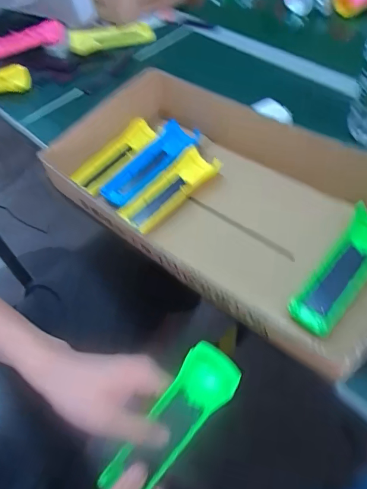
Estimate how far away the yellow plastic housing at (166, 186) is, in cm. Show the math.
Edge pixels: (134, 228), (214, 158)
Real size ~ 13.8 cm
Size in the image = sqrt((214 - 134)**2 + (228 - 158)**2) = 106 px
Focal length ~ 400 px
Depth = focal length * real size / size in the image = 400 * 13.8 / 106 = 52.1 cm
